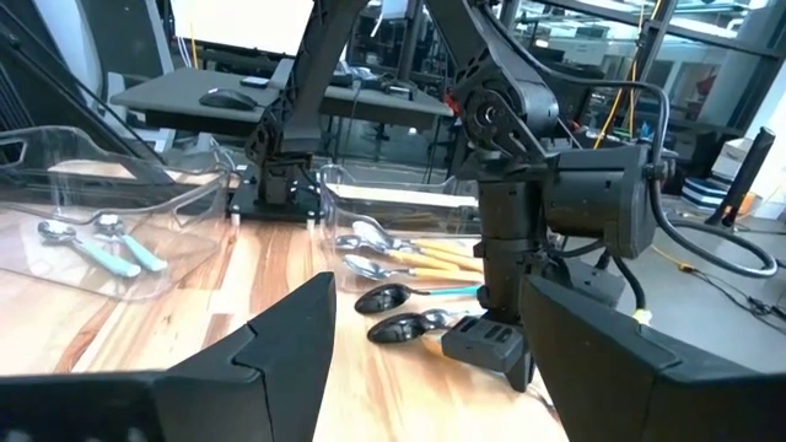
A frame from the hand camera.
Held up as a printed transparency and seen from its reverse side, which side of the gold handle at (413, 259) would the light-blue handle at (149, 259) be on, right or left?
right
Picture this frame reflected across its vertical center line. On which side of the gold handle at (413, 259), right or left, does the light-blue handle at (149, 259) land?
right
